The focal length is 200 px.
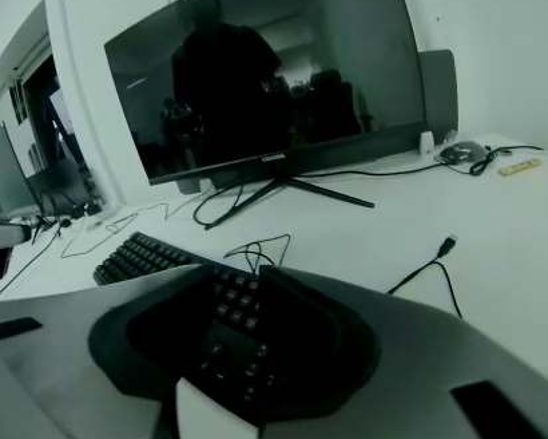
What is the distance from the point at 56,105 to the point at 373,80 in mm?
1614

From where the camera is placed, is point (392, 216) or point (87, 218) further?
point (87, 218)

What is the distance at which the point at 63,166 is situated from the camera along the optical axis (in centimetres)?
52.4

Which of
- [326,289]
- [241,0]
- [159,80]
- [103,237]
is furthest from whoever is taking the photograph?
[103,237]

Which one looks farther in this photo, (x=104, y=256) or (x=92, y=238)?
(x=92, y=238)

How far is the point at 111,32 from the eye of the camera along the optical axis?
1.159 feet

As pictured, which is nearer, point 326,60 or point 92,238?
point 326,60

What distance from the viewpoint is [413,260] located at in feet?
0.844

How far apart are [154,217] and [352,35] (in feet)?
2.067

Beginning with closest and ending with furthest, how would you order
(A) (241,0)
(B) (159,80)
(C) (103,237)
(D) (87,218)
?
(A) (241,0), (B) (159,80), (C) (103,237), (D) (87,218)

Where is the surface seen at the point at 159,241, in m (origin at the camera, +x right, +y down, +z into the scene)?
(-0.207, 0.049, 0.344)

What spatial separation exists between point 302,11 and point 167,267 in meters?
0.475

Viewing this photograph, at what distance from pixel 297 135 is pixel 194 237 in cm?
29.0

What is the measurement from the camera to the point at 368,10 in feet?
0.731

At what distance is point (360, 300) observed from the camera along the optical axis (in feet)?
0.272

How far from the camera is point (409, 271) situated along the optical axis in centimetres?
24.8

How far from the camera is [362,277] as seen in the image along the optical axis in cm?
26.1

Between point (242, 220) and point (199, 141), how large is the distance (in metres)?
0.188

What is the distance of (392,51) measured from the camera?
262mm

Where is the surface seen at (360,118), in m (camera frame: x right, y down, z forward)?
(0.164, -0.174, 0.334)

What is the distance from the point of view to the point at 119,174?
0.646 metres

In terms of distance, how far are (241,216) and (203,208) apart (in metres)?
0.129

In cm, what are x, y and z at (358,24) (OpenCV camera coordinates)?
(16.4, -31.1, 24.0)
